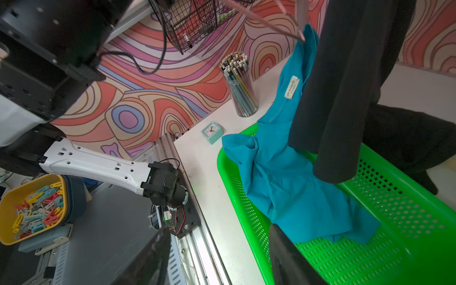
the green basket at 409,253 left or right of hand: Right.
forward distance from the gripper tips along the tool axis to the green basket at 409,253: 10 cm.
